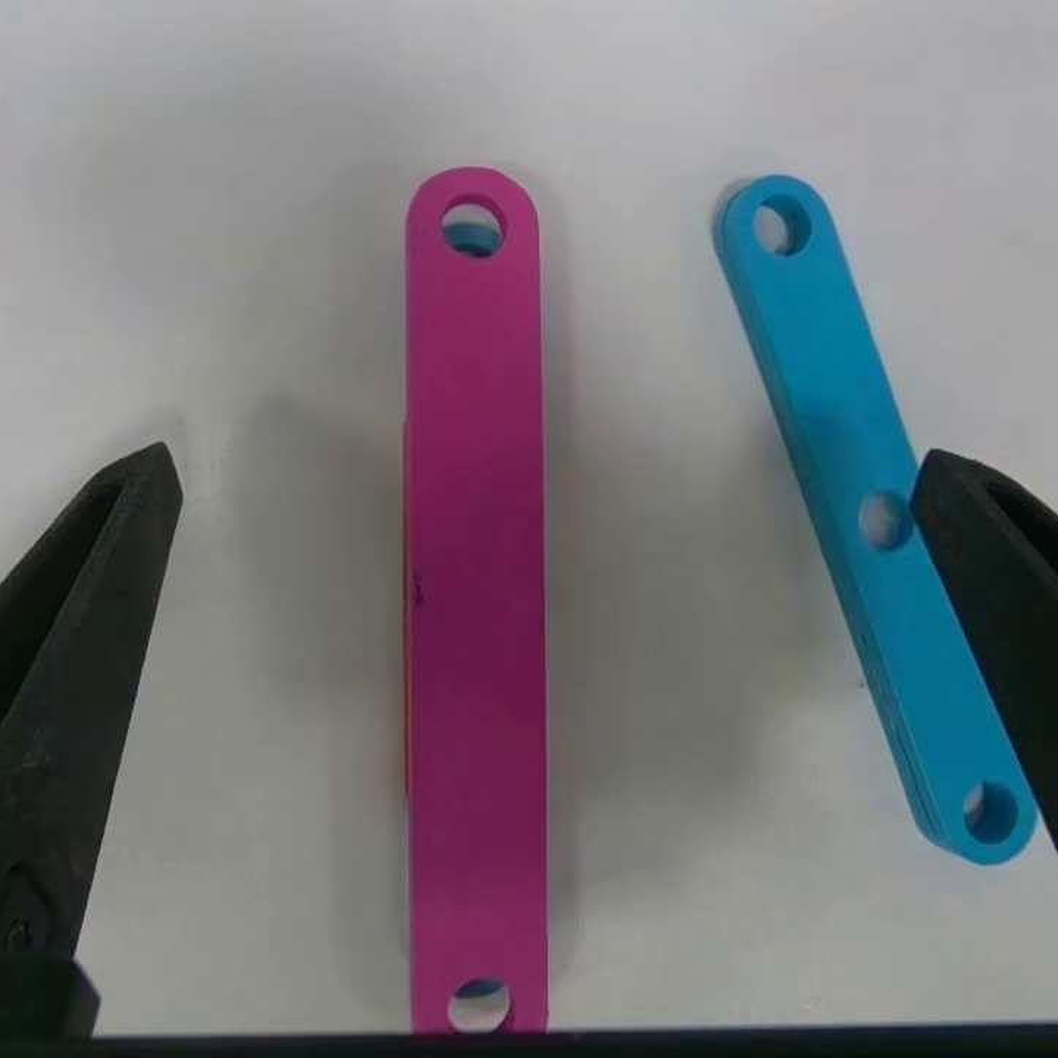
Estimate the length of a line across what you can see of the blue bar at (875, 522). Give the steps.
True size ~ 11.7 cm
Endpoints: (756, 181), (994, 864)
Size in pixels = sqrt((994 - 756)**2 + (864 - 181)**2) = 723 px
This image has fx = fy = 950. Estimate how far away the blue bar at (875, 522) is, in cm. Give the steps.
Distance = focal length * true size / size in pixels = 950 * 11.7 / 723 = 15.4 cm
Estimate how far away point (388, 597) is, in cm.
14.6
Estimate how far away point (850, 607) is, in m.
0.157
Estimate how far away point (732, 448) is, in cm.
15.8
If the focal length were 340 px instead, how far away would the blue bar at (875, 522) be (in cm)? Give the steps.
Distance = focal length * true size / size in pixels = 340 * 11.7 / 723 = 5.5 cm
